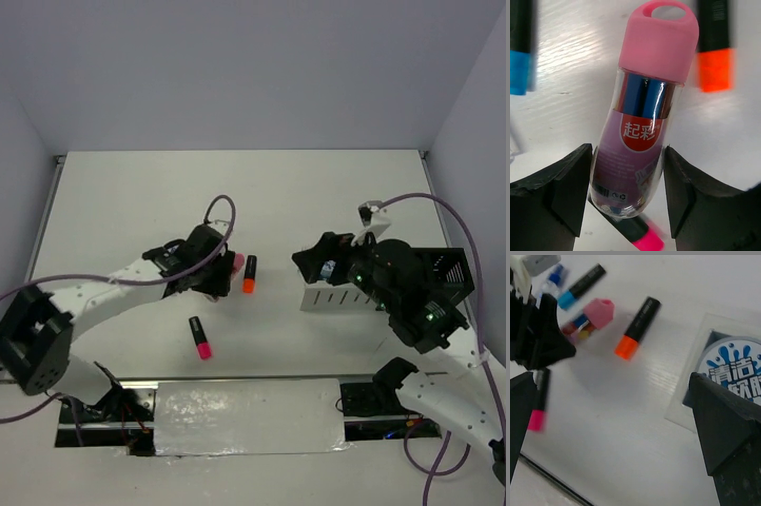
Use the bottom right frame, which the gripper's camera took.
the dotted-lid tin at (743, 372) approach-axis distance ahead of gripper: 28 mm
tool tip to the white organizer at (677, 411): 112 mm
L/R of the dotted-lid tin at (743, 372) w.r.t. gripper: right
